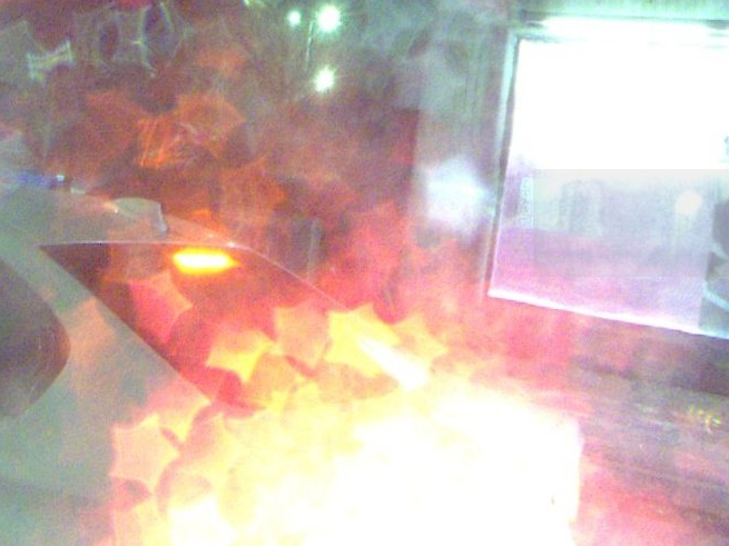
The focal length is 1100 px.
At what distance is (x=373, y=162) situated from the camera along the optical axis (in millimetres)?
15777

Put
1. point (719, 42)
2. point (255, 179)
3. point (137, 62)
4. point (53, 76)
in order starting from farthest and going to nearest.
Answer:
point (53, 76) > point (137, 62) > point (255, 179) > point (719, 42)

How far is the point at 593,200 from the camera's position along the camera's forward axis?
10870 mm

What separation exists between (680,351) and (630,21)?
294 cm

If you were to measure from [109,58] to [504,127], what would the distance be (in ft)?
62.0

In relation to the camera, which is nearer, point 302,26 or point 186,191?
point 186,191

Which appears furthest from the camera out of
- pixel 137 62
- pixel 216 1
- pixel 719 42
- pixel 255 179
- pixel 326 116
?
pixel 216 1

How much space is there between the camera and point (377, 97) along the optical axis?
17763 millimetres

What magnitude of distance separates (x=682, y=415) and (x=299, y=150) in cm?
848

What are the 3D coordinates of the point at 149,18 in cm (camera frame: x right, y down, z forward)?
(-550, -627, 2729)

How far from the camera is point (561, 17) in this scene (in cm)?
1039

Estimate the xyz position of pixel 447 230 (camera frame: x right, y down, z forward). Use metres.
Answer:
(0.80, -0.43, 11.49)

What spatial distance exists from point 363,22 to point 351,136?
808 inches

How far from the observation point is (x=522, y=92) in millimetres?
11056

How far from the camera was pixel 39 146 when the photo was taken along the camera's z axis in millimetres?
70797

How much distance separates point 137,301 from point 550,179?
8.60 metres

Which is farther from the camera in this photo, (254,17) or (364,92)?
(254,17)

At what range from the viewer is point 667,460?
770 cm

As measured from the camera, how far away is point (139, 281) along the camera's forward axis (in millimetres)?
2776

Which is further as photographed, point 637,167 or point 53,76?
point 53,76

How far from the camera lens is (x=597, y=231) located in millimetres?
10885

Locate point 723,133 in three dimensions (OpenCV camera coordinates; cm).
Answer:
(317, -123, 1051)

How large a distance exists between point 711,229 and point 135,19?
19.9 meters
